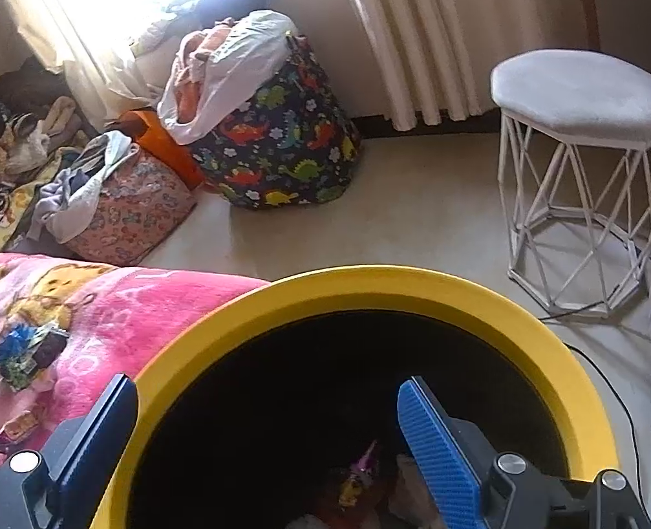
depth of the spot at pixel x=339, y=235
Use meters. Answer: 1.14 m.
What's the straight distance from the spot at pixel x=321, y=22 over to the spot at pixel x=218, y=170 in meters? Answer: 0.61 m.
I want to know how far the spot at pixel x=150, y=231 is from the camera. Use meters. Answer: 1.40 m.
